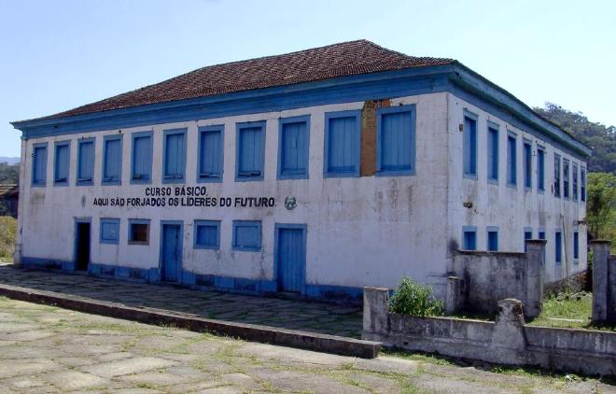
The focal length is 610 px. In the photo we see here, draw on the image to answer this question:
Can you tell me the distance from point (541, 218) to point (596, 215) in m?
11.8

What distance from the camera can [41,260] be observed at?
21.6 m

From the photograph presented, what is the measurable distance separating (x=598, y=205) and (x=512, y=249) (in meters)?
14.8

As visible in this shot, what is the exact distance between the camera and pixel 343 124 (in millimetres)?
14836

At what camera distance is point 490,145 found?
51.5 feet

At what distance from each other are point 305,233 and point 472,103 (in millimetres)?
5147

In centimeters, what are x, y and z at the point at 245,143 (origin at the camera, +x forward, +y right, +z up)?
(1678, -171, 148)

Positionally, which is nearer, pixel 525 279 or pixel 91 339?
pixel 91 339

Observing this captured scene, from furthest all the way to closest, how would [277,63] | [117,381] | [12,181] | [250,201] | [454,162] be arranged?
[12,181] → [277,63] → [250,201] → [454,162] → [117,381]

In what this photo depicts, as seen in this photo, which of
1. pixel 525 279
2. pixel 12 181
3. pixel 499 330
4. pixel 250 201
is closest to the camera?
pixel 499 330

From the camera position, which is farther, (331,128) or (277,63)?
(277,63)

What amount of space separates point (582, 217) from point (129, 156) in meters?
18.0

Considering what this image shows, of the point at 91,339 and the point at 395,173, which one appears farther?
the point at 395,173

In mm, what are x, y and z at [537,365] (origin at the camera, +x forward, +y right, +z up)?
(8227, 3097, -2277)

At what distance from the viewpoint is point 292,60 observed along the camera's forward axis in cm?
1897

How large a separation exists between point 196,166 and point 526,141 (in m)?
9.79

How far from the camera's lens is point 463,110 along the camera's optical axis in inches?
553

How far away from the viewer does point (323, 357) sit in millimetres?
8789

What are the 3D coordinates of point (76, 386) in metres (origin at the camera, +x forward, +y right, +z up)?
(6.77, -2.58, -2.10)

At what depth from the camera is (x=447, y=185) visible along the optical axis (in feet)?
43.1

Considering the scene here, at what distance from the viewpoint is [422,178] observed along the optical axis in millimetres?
13461

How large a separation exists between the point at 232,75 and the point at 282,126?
181 inches

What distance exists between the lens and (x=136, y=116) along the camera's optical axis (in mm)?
19281
